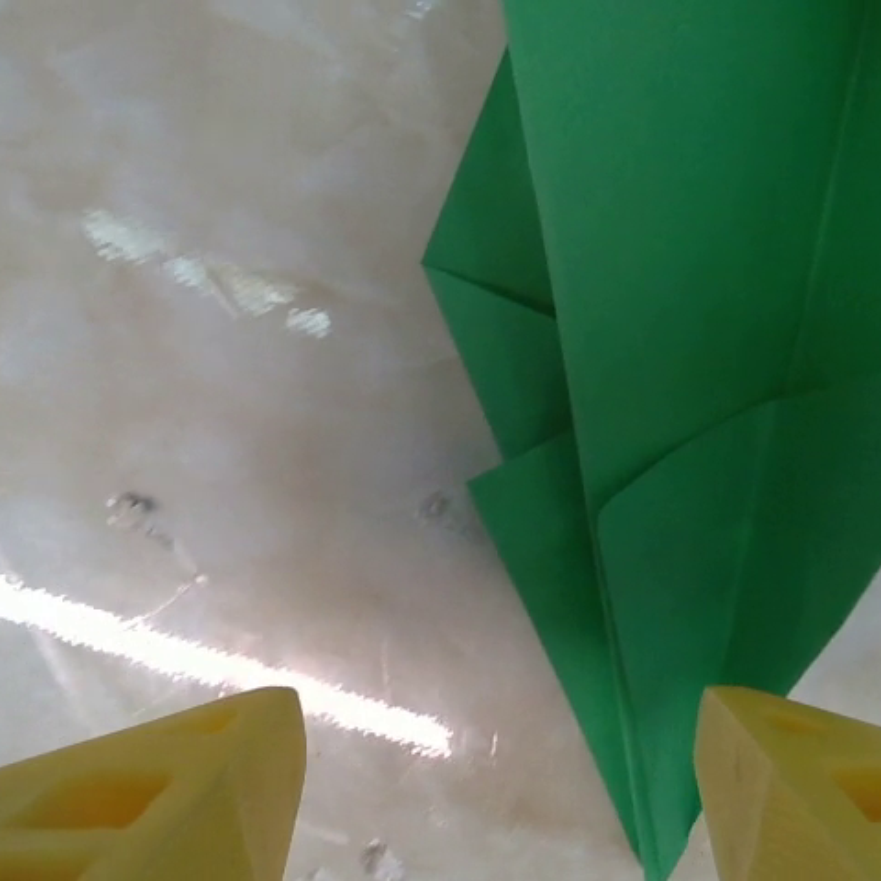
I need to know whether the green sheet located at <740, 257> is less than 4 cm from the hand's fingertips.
no

